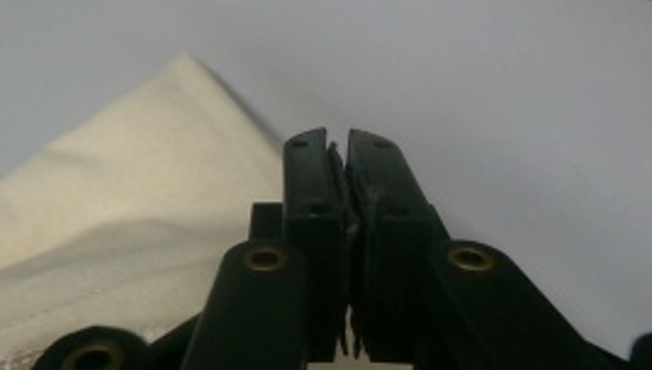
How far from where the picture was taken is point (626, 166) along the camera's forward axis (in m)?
0.180

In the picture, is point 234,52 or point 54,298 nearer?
point 54,298

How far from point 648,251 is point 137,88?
172mm

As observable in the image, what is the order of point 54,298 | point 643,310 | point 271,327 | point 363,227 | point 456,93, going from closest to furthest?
point 271,327 → point 363,227 → point 54,298 → point 643,310 → point 456,93

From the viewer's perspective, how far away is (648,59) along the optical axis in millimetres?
201

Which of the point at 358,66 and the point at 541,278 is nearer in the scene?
the point at 541,278

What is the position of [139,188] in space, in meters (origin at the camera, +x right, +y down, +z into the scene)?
(-0.059, 0.001, 0.164)

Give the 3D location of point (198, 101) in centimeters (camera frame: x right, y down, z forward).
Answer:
(-4.4, -2.9, 17.9)

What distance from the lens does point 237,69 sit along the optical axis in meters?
0.186

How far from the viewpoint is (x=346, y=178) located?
10.6 cm

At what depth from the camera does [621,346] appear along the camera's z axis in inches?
6.13

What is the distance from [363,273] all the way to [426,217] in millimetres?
13

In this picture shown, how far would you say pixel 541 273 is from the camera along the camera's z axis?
0.163 metres

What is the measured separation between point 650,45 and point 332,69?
121 millimetres

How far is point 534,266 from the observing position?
16.4cm

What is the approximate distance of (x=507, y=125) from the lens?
0.184 metres

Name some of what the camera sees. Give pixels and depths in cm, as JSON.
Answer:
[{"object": "garment", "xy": [110, 210], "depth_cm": 16.1}]

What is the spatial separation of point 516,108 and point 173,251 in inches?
4.88
